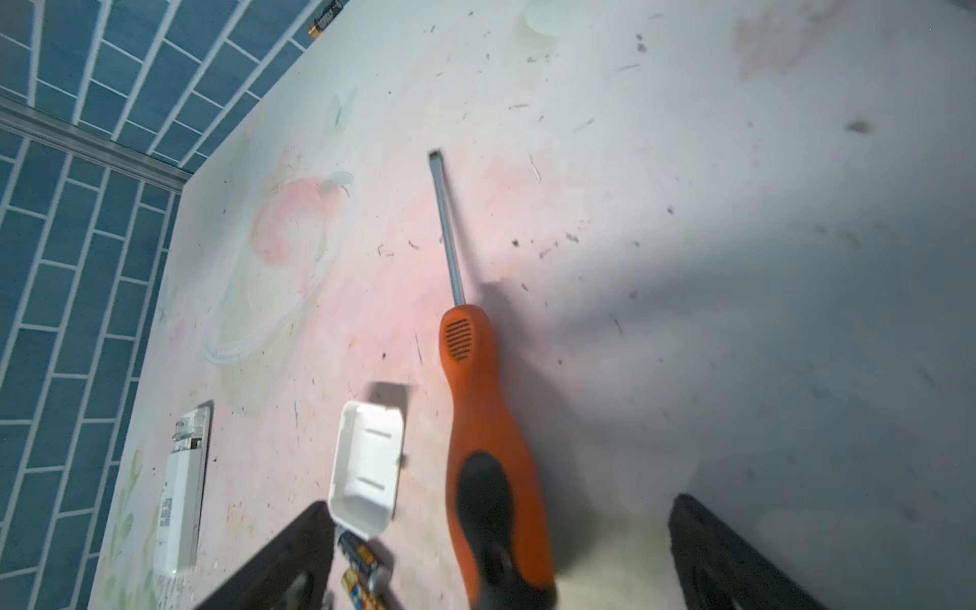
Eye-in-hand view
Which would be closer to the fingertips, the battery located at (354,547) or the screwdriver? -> the screwdriver
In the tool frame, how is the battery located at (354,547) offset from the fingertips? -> left 6.9 cm, down 8.2 cm and forward 4.3 cm
